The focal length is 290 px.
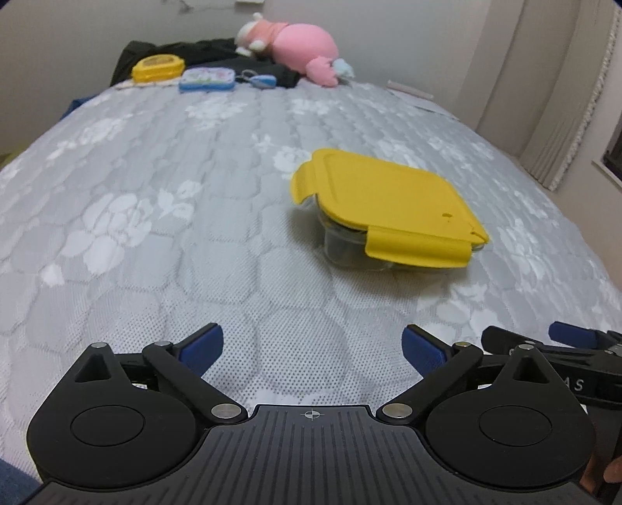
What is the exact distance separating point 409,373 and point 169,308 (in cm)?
20.0

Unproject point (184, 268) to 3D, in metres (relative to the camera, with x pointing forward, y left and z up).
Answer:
(0.241, 0.112, -0.011)

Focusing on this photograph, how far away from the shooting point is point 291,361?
0.20 metres

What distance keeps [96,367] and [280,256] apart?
0.21m

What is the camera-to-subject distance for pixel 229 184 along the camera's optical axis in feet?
1.13

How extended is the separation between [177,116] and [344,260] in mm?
447

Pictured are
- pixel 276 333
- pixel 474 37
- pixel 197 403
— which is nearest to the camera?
pixel 197 403

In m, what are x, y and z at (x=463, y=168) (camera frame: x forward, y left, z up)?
(0.600, -0.362, 0.207)

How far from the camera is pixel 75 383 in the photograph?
0.06 meters

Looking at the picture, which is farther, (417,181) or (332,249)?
(417,181)

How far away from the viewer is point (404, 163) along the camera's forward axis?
51.6cm

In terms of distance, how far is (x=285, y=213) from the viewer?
327mm

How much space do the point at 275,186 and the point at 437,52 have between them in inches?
52.62

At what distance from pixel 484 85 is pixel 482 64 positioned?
124mm

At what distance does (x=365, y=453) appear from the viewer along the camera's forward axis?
48 millimetres

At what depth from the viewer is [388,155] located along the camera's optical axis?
52.2 centimetres

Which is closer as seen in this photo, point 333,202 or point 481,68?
point 333,202

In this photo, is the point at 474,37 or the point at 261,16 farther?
the point at 474,37

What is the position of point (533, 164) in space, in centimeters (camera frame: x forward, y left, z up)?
(135.2, -139.0, 57.2)

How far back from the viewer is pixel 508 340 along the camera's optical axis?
0.489 ft

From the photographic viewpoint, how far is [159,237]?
10.20 inches

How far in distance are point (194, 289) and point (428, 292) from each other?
0.23m

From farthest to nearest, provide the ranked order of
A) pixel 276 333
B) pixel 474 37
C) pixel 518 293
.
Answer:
pixel 474 37, pixel 518 293, pixel 276 333
